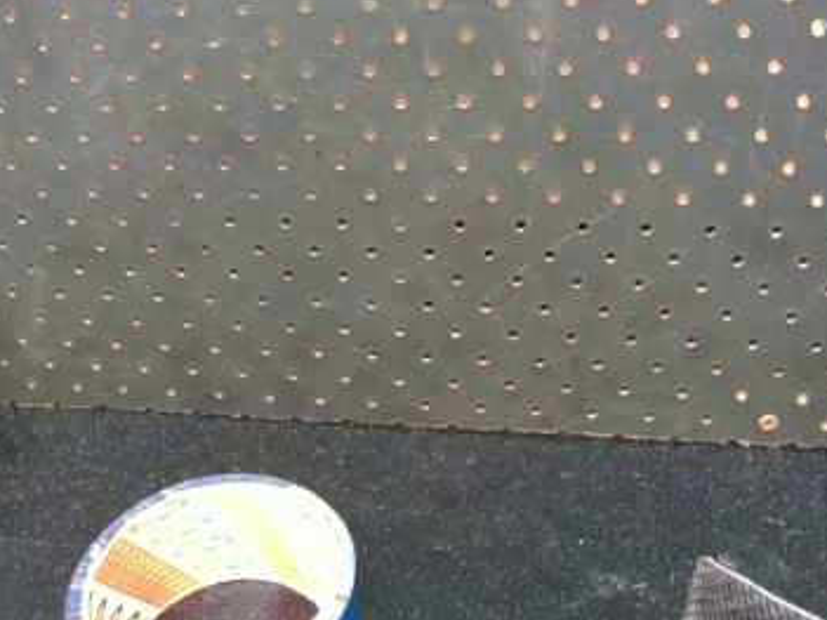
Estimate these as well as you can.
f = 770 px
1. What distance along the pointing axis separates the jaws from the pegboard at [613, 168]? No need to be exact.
24 cm
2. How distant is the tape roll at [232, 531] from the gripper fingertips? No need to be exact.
19 cm
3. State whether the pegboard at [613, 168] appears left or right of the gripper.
right
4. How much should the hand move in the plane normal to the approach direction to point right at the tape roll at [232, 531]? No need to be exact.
4 cm left / 12 cm down
